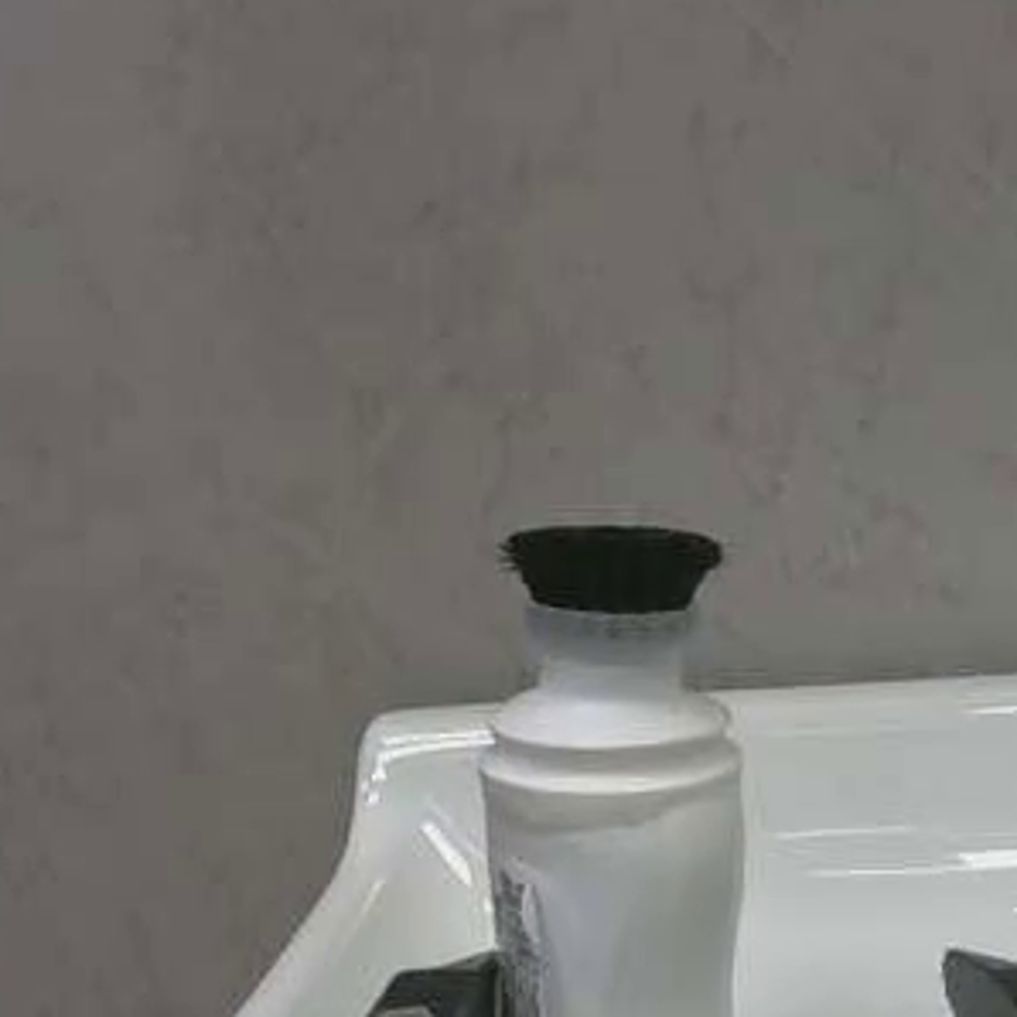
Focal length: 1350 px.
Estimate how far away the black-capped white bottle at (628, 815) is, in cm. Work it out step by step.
Actual span ≈ 3.8 cm
Edge pixels: (486, 815), (742, 815)
Span in pixels = 742 − 486 = 256 px
Distance from the camera = focal length × actual span / span in pixels = 1350 × 3.8 / 256 = 20.0 cm
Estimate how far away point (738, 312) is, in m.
0.397
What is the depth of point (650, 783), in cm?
19.0
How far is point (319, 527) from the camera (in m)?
0.422
